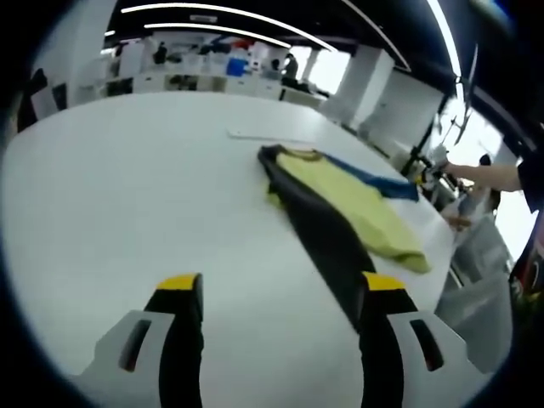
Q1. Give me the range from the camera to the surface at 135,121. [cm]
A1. 36.9 centimeters

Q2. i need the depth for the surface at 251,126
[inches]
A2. 20.6 inches

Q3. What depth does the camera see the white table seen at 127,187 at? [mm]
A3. 210 millimeters

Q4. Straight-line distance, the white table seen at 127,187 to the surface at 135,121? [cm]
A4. 32.5 centimeters

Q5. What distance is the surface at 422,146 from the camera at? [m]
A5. 0.755 meters

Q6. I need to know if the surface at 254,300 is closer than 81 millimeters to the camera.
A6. nope

